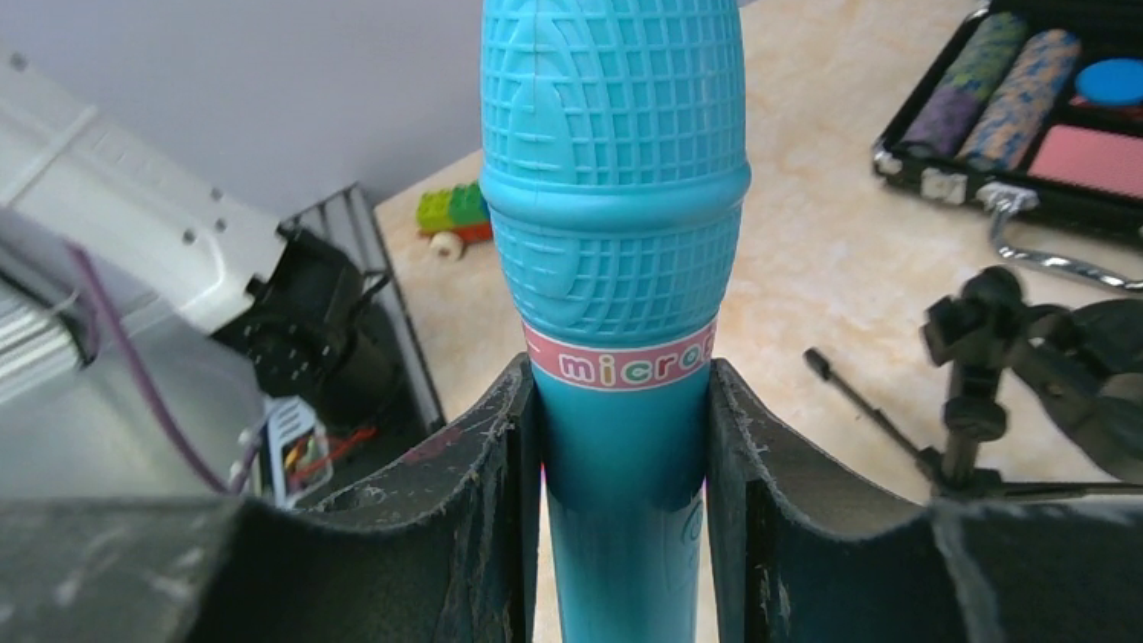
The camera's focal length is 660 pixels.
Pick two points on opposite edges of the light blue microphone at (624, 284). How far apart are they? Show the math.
Actual size ≈ 3.6 cm
Opposite edges: (509, 284), (725, 284)
Apparent size = 725 - 509 = 216 px
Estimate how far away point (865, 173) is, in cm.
53.5
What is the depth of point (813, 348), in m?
0.425
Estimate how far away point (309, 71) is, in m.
0.640
